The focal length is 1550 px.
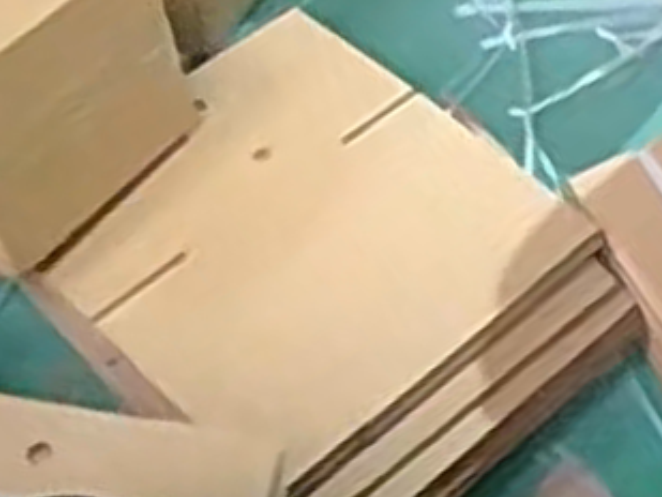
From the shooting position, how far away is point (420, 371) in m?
1.070

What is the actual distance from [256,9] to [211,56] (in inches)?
4.29

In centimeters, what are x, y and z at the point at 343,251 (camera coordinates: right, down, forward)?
(1.0, 0.2, 113.9)

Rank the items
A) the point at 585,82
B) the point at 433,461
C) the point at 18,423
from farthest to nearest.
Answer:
the point at 585,82 → the point at 433,461 → the point at 18,423

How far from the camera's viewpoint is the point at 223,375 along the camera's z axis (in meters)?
1.077

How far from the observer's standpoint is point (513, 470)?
1.088 meters

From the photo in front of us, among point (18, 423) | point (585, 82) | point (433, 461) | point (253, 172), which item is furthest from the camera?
point (585, 82)

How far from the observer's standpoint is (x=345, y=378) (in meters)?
1.064

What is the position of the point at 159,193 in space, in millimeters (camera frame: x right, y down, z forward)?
(-128, -41, 1175)

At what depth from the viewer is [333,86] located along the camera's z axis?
1.240m

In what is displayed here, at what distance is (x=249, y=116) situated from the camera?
4.031ft

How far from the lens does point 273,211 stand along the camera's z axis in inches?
46.03

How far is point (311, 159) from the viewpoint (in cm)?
120.0

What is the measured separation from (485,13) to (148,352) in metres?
0.484

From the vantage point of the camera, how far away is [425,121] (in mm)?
1219

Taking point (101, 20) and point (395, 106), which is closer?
point (101, 20)

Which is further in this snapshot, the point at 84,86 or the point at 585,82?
the point at 585,82

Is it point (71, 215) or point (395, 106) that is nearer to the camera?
point (71, 215)

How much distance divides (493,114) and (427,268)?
0.855ft

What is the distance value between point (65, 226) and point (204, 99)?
188mm

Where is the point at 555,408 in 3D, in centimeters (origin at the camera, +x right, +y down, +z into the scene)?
(16.1, 11.4, 111.0)

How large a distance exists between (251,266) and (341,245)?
6.7cm

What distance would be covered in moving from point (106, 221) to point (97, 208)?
3.5cm
